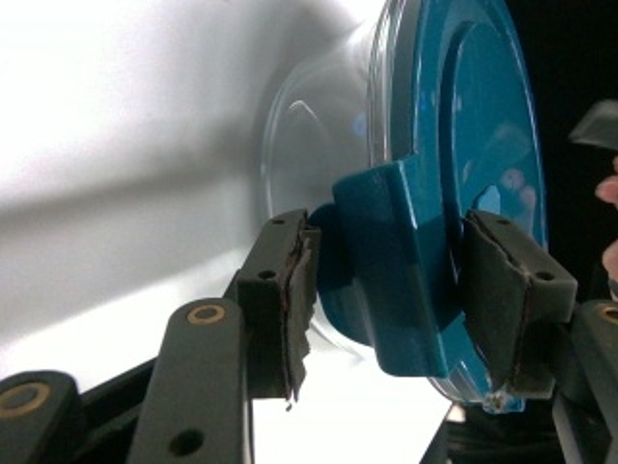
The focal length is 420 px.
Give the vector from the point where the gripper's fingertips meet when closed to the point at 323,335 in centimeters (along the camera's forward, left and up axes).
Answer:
(5.3, 1.5, -3.4)

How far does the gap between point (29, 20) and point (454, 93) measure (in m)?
0.098

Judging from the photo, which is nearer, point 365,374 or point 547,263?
point 547,263

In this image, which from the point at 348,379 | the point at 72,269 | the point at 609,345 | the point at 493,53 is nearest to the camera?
the point at 609,345

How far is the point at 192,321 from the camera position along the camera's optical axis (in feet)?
0.223

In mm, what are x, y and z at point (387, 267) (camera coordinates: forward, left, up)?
(80, -15, -7)

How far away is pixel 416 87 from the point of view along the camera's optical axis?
78 millimetres

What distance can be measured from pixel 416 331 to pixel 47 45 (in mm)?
105

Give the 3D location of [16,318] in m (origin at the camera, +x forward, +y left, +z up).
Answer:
(0.093, 0.061, -0.018)

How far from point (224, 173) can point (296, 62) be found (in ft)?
0.203

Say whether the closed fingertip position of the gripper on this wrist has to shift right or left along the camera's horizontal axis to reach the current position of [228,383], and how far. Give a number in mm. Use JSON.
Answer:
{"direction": "left", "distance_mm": 31}

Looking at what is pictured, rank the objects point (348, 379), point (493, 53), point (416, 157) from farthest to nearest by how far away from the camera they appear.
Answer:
point (348, 379) → point (493, 53) → point (416, 157)

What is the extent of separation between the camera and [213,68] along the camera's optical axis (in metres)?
0.137

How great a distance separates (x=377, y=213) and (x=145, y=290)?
0.226ft

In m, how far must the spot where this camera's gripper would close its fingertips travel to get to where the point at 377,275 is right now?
0.030

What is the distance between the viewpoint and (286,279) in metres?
0.077

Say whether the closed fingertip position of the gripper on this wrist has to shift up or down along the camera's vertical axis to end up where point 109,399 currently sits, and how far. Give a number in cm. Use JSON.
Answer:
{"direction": "down", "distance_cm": 1.8}

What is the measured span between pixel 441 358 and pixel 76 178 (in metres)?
0.093

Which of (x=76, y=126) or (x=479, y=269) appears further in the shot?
(x=76, y=126)

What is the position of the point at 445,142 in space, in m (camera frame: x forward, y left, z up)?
(0.089, -0.030, 0.020)

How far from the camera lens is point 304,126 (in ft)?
0.471

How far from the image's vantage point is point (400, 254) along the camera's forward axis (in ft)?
0.256

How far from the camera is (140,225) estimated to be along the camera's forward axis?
0.376 feet

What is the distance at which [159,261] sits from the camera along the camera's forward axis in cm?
11.8

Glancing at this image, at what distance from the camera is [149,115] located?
0.119 meters

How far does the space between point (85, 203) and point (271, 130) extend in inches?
2.49

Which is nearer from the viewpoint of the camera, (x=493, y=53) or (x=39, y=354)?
(x=39, y=354)
